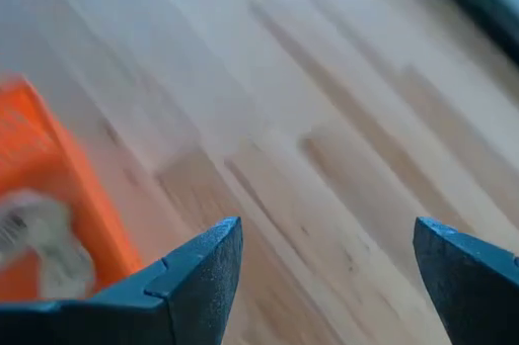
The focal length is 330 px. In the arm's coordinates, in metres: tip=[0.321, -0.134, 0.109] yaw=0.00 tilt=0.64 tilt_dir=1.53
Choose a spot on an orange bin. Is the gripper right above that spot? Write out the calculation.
Orange bin: pixel (28, 156)
Where the gripper would land: (310, 248)
Offset right in the image ≈ -0.181 m
Offset up in the image ≈ 0.055 m
Image right, in the arm's axes = (cos(yaw), sin(yaw)) = (cos(0.00), sin(0.00)) = (1.000, 0.000)
Image up, in the arm's axes = (-sin(yaw), cos(yaw)) = (0.000, 1.000)
Move = offset right · image right + offset up · image up = -0.181 · (1.000, 0.000) + 0.055 · (0.000, 1.000) = (-0.181, 0.055) m
New position = tip + move = (0.321, -0.134) + (-0.181, 0.055) = (0.140, -0.079) m
Distance to move = √((-0.181)² + 0.055²) = 0.189 m
Lined up (within 0.02 m)? 0.189 ≥ 0.02, so no
